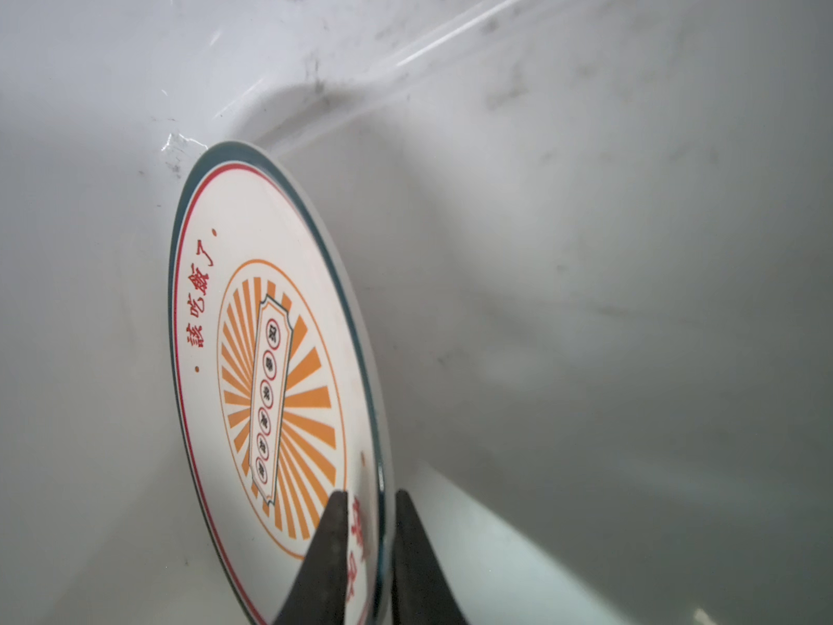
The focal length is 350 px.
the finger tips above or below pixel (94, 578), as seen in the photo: above
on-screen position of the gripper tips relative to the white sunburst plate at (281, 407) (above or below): below
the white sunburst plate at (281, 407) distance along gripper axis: 0.044 metres
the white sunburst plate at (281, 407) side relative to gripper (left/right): left
